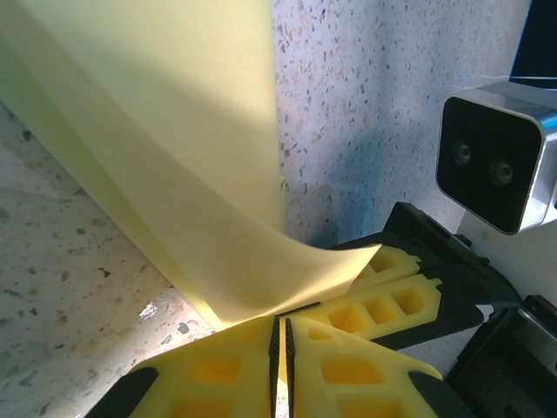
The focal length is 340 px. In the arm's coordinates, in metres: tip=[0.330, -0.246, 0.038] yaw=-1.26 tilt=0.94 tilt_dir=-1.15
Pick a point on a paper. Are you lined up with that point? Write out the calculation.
Paper: pixel (148, 95)
Where the gripper would land if lowered straight down: (238, 309)
Gap right in the image ≈ -0.015 m
Gap up in the image ≈ 0.062 m
Image right, in the arm's axes = (cos(yaw), sin(yaw)) = (cos(-1.26), sin(-1.26)) = (0.306, -0.952)
Image up, in the arm's axes = (-sin(yaw), cos(yaw)) = (0.952, 0.306)
Move = gap right · image right + gap up · image up = -0.015 · (0.306, -0.952) + 0.062 · (0.952, 0.306) = (0.054, 0.033) m
Target = tip + move = (0.330, -0.246) + (0.054, 0.033) = (0.384, -0.213) m
Length of the move = √(0.054² + 0.033²) = 0.063 m
Lined up (within 0.02 m)? 0.063 ≥ 0.02, so no
